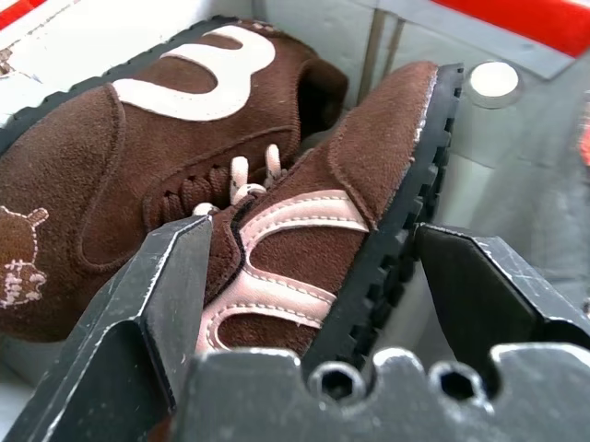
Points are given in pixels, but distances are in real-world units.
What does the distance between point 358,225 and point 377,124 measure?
0.039 m

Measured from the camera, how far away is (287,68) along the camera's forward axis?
18.3 cm

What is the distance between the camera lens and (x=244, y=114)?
16.3cm

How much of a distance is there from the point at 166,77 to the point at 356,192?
108mm

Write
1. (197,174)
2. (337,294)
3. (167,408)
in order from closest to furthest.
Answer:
(167,408) → (337,294) → (197,174)

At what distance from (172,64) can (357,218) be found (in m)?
0.120

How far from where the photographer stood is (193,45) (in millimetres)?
181

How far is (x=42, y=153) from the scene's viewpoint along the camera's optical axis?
5.13 inches

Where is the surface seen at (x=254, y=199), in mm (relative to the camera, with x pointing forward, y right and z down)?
(126, -12, -7)

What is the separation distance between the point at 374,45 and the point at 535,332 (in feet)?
0.560

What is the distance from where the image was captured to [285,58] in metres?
0.188

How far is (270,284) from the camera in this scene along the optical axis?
0.345 ft

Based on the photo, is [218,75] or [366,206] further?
[218,75]

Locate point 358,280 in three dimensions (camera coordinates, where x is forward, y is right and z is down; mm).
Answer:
(104, 20, 18)

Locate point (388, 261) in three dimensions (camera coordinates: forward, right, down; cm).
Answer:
(10.7, 2.9, 1.3)

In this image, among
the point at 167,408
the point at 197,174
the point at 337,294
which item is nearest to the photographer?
the point at 167,408

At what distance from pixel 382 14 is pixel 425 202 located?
11.7 cm

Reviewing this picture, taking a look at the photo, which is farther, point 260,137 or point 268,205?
point 260,137

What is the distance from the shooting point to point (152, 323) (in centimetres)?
6.2

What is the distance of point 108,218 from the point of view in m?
0.132

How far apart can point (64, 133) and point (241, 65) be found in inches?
3.33

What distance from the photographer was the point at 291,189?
0.120 m
